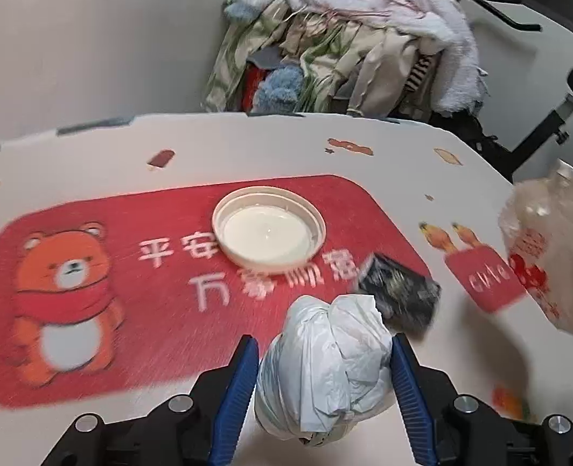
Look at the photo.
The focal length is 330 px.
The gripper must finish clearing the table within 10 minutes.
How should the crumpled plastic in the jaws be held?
Gently but firmly, so it doesn't slip or tear.
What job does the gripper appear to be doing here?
It seems to be picking up items from the table to clear it.
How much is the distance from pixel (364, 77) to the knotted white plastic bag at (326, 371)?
Roughly 71 cm.
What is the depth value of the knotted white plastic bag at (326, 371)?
About 10 cm from the camera.
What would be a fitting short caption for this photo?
Tidying a festive table
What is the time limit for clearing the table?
The time limit is 10 minutes.
